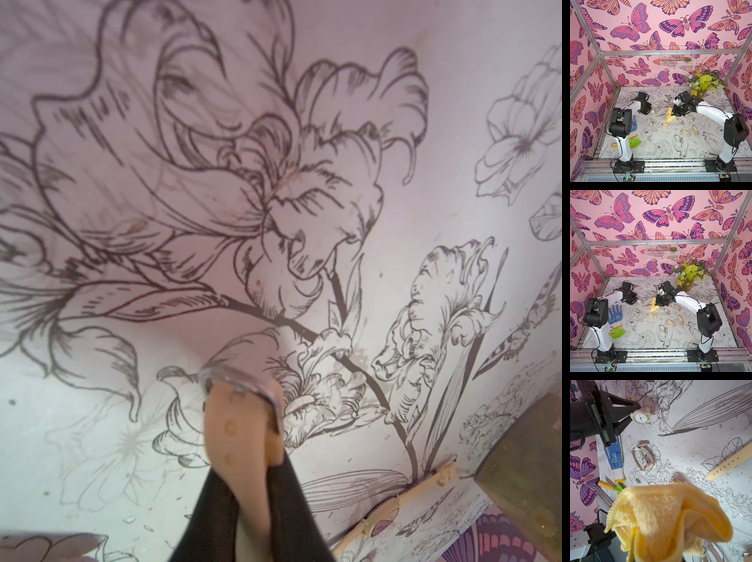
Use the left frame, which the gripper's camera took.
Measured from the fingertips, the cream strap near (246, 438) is 3 cm away.
